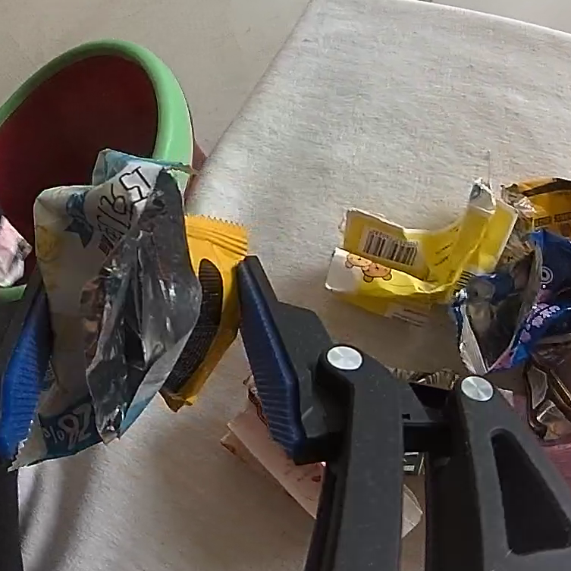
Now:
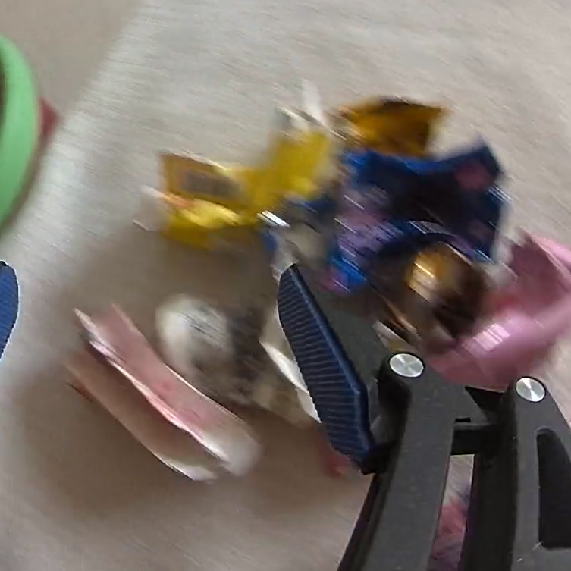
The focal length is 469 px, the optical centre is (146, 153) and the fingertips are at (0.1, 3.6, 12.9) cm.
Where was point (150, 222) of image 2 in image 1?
[340, 285]
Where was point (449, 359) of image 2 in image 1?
out of view
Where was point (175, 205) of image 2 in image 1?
[364, 269]
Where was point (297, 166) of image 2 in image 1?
[483, 241]
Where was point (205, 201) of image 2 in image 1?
[389, 266]
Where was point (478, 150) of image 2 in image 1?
out of view
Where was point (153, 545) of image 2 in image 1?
out of view
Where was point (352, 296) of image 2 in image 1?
[513, 369]
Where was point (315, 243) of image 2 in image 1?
[489, 317]
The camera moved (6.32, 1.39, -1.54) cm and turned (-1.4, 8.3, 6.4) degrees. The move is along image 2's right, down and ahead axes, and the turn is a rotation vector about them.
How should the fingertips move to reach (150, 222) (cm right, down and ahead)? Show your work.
In image 1: (340, 285)
Lens distortion: too large to triangulate
Depth ~ 22.6 cm
Right of the camera = (x - centre x) * depth / focal length = (150 - 146) * 22.6 / 469 = 0.2 cm
Down from the camera = (y - centre y) * depth / focal length = (222 - 153) * 22.6 / 469 = 3.3 cm
From the fingertips = (right, down, depth) - fingertips = (0.2, 3.3, 22.6) - (0.1, 3.6, 12.9) = (0.1, -0.3, 9.7) cm
Between the fingers? no
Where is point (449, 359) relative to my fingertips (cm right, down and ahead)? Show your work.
In image 1: out of view, so can't triangulate
Depth ~ 13.3 cm
Right of the camera ~ 11.1 cm
Down from the camera ~ 7.5 cm
From the fingertips = (right, down, depth) - fingertips = (11.1, 7.5, 13.3) - (0.1, 3.6, 12.9) = (11.0, 3.9, 0.4) cm
Between the fingers? no
